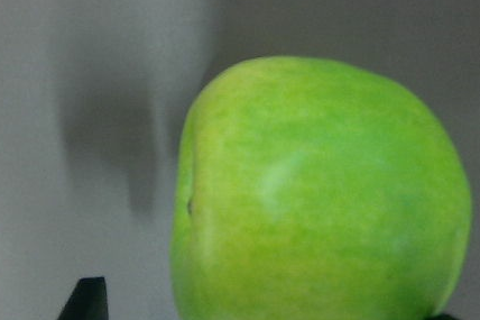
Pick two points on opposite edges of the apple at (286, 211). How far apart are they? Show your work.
Real size ≈ 9.1 cm
Edge pixels: (174, 211), (471, 211)
Size in pixels = 471 − 174 = 297 px
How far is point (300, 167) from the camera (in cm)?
13.5
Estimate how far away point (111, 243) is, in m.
0.190
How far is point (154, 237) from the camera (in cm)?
18.9
